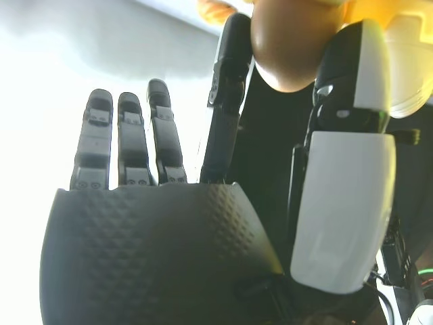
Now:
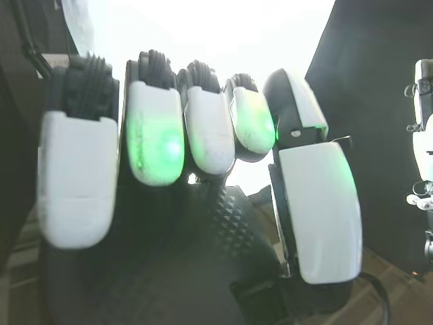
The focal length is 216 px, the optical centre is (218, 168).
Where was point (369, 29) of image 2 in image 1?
[298, 108]
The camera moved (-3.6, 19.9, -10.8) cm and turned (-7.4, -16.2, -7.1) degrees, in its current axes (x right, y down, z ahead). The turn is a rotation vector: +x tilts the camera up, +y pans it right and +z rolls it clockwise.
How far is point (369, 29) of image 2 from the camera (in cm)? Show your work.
In image 1: (298, 108)
Lens distortion: too large to triangulate
Depth ≈ 58.0 cm
